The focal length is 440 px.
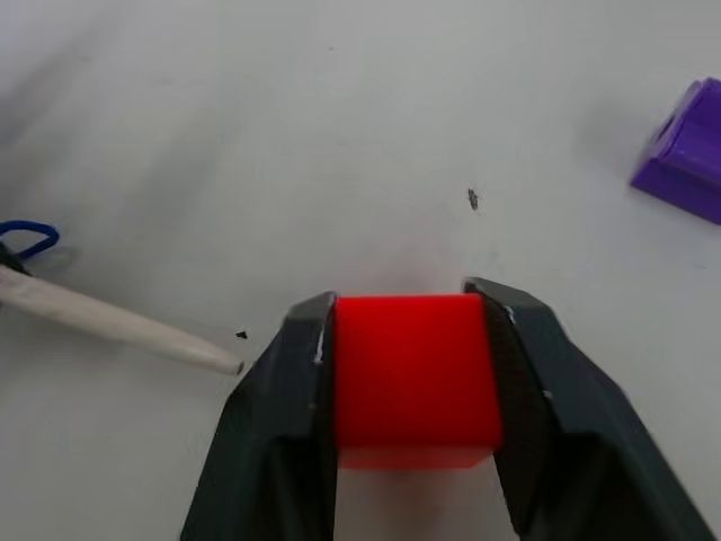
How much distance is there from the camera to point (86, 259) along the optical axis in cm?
12.1

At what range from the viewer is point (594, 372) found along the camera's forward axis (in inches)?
2.48

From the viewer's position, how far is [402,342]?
81 mm

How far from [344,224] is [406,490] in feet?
0.23

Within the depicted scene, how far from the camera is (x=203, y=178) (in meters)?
0.14

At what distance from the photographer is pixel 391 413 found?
0.246 ft

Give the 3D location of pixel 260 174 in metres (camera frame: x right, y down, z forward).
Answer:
(-0.032, -0.029, 0.139)

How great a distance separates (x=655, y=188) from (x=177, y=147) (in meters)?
0.15

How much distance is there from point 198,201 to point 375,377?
0.280 feet

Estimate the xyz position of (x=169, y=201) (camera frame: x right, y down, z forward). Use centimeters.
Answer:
(-5.8, -2.0, 13.3)

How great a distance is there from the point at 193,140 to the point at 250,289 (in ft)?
0.21

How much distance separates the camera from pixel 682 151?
0.399 ft

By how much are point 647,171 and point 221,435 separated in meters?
0.14

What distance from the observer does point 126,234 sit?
126mm

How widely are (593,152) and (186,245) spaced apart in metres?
0.13

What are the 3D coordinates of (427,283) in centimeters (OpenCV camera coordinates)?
(1.8, 0.4, 11.8)

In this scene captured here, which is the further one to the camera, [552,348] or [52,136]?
[52,136]

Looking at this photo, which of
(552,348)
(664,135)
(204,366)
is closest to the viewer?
(552,348)

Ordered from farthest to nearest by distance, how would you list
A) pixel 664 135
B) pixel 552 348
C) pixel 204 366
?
pixel 664 135
pixel 204 366
pixel 552 348

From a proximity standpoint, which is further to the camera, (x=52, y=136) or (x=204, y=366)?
(x=52, y=136)

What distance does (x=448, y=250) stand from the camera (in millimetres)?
124

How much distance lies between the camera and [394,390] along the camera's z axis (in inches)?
3.01

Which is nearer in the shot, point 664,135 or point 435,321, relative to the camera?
point 435,321
